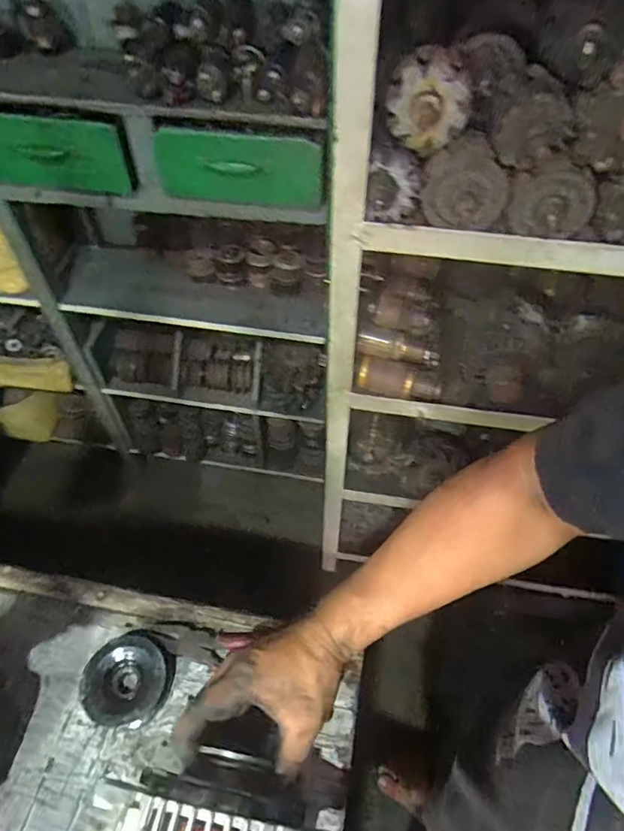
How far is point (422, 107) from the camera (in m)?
0.55
